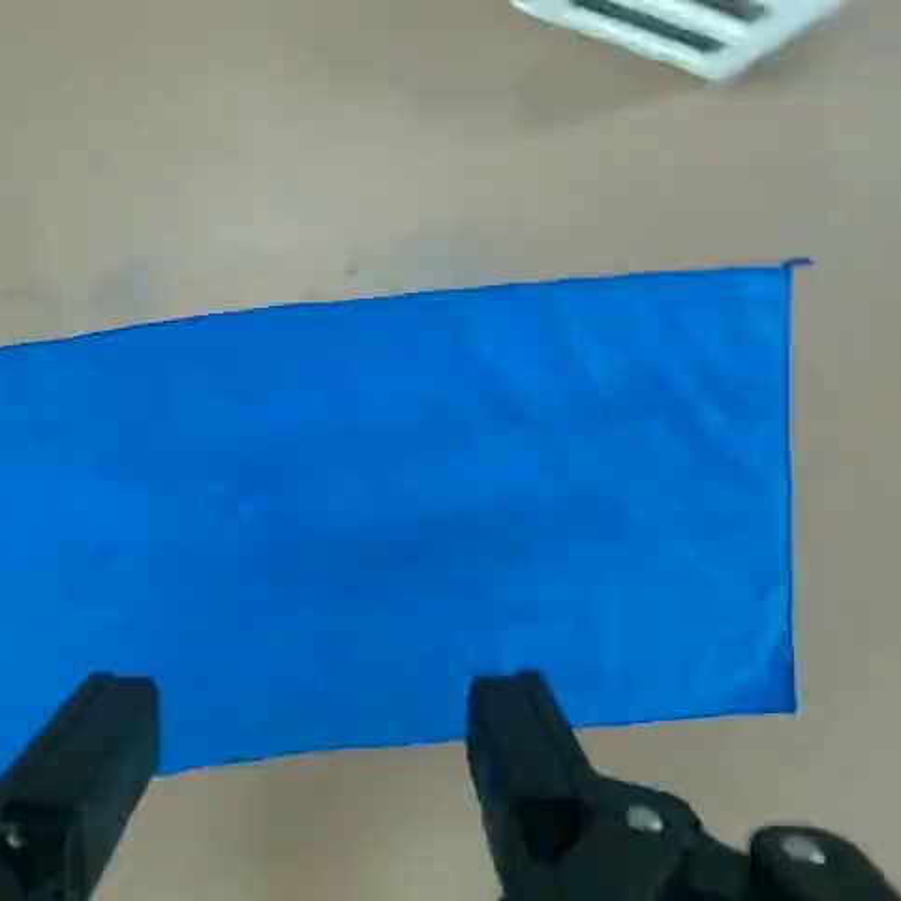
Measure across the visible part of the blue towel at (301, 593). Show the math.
Real span ≈ 34.0 cm
Edge pixels: (273, 308), (317, 748)
Span in the image = sqrt((317 - 273)^2 + (748 - 308)^2) = 442 px
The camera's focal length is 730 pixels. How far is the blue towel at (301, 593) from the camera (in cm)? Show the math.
Depth = focal length * real span / span in the image = 730 * 34.0 / 442 = 56.2 cm
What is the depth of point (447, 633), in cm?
55.3
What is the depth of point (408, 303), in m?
0.507
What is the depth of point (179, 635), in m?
0.548
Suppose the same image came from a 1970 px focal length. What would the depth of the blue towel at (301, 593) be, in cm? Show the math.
Depth = focal length * real span / span in the image = 1970 * 34.0 / 442 = 151.5 cm
